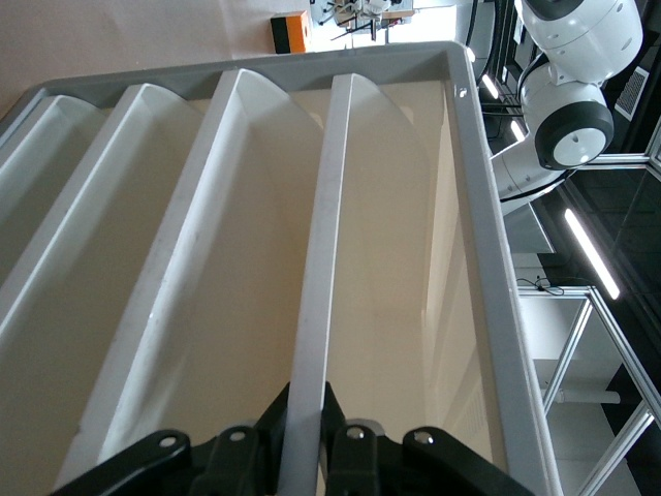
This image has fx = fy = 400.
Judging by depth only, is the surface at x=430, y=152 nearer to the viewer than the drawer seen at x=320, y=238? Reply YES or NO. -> NO
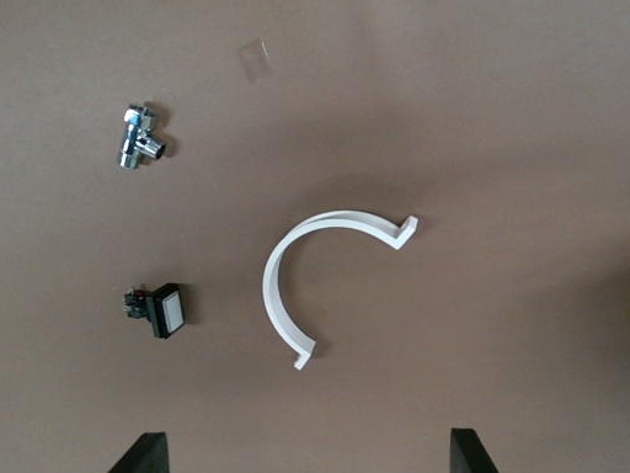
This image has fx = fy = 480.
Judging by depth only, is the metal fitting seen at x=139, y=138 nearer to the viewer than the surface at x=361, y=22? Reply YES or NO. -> NO
